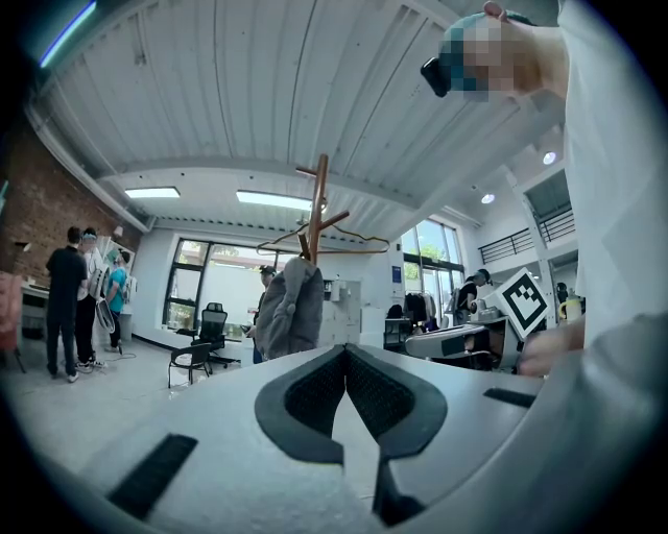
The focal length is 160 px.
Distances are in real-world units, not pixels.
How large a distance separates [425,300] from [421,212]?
2241 millimetres

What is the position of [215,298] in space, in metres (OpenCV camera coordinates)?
(-2.693, 0.709, 2.941)

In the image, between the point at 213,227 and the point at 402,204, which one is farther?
the point at 213,227

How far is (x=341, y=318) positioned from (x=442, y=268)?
13.889 ft

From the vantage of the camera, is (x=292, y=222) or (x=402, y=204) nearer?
(x=402, y=204)

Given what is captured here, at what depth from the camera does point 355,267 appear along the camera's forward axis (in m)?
3.751

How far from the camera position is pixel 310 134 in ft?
4.529

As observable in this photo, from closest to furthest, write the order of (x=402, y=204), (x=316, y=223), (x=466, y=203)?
1. (x=316, y=223)
2. (x=402, y=204)
3. (x=466, y=203)

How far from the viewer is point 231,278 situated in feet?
10.326

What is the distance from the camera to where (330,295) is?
3074 mm

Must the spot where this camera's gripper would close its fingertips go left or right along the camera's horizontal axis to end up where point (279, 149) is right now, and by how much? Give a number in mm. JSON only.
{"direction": "left", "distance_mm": 697}

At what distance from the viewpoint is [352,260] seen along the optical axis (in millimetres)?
3782

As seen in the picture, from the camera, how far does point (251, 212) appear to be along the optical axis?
2.742 metres

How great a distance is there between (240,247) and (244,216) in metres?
0.885

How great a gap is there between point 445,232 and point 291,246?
19.376ft

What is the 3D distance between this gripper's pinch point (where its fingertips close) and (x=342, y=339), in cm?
305.4

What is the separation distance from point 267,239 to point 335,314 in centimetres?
218.0

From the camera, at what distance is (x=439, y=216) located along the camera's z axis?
5.171m

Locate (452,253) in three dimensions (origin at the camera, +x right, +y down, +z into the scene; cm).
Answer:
(453.0, -50.7, 544.0)

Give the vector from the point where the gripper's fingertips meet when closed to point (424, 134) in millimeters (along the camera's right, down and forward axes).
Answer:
(908, -1465, 1144)

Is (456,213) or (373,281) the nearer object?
(373,281)

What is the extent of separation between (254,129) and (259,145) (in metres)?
0.212

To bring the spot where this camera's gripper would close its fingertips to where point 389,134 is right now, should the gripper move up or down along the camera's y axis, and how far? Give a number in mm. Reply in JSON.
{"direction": "up", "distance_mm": 1456}

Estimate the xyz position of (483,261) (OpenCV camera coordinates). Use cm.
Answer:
(617.5, -23.2, 527.9)

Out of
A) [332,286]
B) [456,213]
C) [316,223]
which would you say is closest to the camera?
[316,223]

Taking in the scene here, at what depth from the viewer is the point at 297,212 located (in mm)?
2766

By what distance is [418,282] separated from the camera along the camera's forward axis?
175.73 inches
